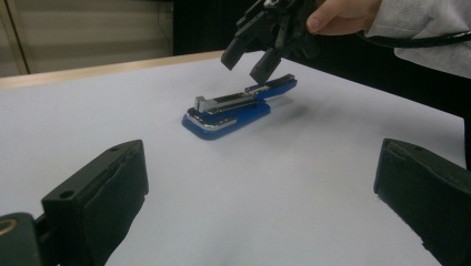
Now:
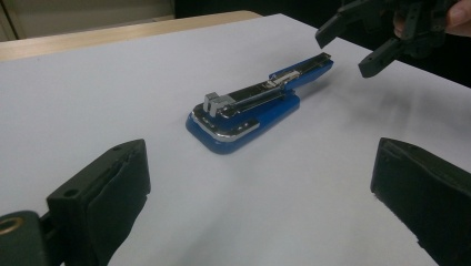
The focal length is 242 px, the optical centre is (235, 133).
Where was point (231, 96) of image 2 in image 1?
[215, 100]
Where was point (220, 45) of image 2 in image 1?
[209, 72]
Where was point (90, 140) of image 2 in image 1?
[112, 129]
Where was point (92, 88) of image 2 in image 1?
[112, 98]
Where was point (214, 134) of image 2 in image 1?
[203, 125]
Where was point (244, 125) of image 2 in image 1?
[225, 120]
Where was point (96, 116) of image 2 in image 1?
[115, 116]
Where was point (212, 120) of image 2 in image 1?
[201, 116]
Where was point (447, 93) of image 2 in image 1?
[395, 107]
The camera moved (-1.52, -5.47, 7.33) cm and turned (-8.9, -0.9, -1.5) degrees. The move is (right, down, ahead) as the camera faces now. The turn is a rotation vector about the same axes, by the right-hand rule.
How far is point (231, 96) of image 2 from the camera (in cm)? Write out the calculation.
Same point in image 1: (215, 100)
Lens distortion: small
Corrected for the turn = (215, 100) rotated by (8.9, 0.9, 1.5) degrees = (220, 60)
Parallax in y = 60 − 96 = -36 px
Pixels from centre = 60 − 133 = -73 px
Depth = (focal length × move down − pixels from centre × move ahead) ÷ parallax = (242 × (-5.47) − (-73) × 7.33) ÷ (-36) = (-1323.74 − (-535.09)) ÷ (-36) = -788.65 ÷ (-36) = 21.9 cm
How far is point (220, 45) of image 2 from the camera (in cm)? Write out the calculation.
Same point in image 1: (209, 72)
Lens distortion: small
Corrected for the turn = (209, 72) rotated by (8.9, 0.9, 1.5) degrees = (214, 30)
Parallax in y = 30 − 45 = -15 px
Pixels from centre = 30 − 133 = -103 px
Depth = (focal length × move down − pixels from centre × move ahead) ÷ parallax = (242 × (-5.47) − (-103) × 7.33) ÷ (-15) = (-1323.74 − (-754.99)) ÷ (-15) = -568.75 ÷ (-15) = 37.9 cm
